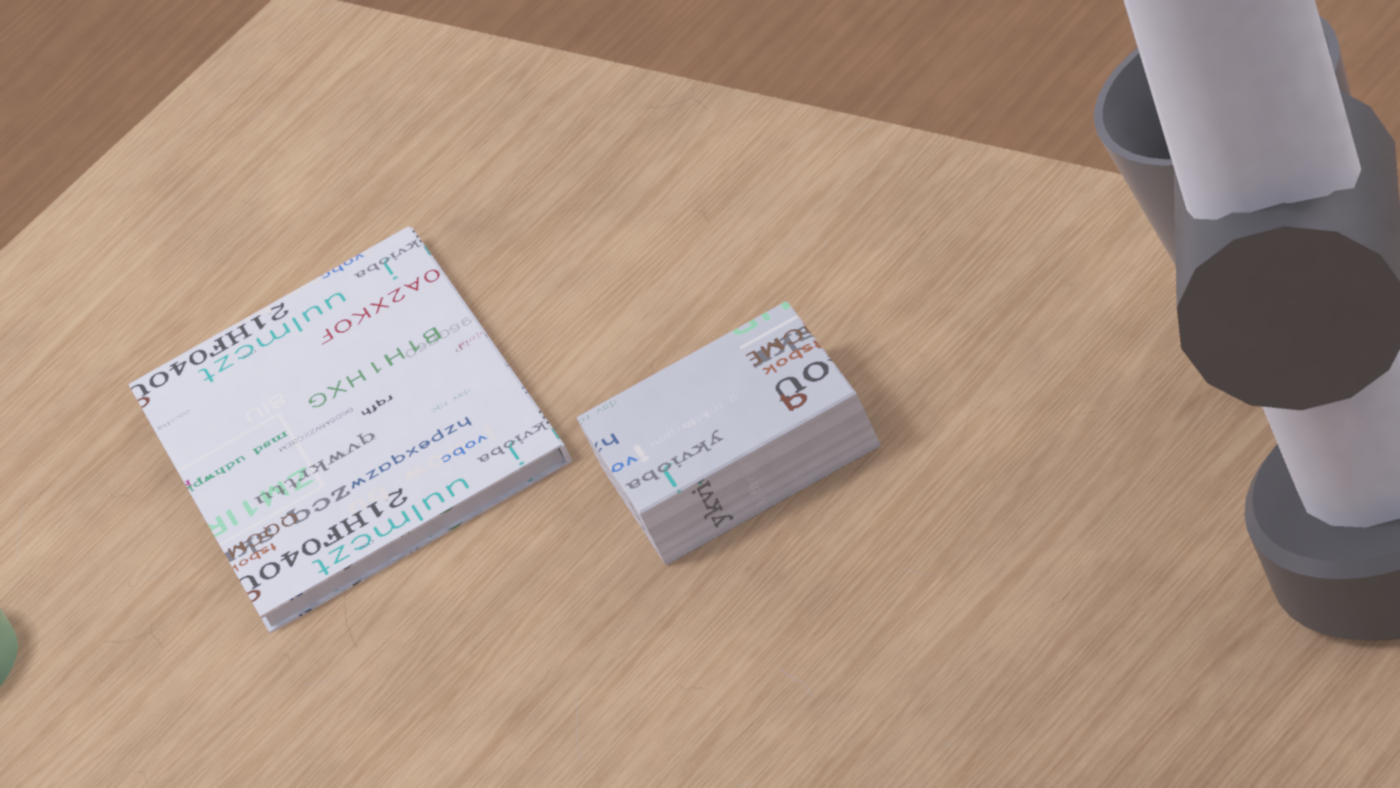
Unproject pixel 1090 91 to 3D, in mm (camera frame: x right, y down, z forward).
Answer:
(257, -199, 3564)

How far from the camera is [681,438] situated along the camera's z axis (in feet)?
6.269

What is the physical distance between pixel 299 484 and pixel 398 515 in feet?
0.184

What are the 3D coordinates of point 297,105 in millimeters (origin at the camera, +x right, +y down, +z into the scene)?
(-166, -119, 2238)

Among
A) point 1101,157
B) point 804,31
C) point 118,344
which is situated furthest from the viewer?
point 804,31

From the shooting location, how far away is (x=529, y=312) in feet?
6.747

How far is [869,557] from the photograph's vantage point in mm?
1862

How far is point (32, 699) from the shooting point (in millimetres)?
1985

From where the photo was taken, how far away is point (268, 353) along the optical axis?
2086mm

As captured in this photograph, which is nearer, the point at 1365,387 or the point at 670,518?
the point at 1365,387

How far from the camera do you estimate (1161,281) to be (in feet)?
6.300

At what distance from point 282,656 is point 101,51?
220.6 cm

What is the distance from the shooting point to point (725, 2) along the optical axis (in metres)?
3.820

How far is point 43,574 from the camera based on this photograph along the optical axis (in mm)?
2045

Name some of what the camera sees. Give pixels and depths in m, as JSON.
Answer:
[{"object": "book", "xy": [346, 427], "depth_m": 2.027}]

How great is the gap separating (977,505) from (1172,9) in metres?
0.303

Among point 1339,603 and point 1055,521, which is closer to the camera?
point 1339,603

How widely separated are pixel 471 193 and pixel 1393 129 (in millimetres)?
1376
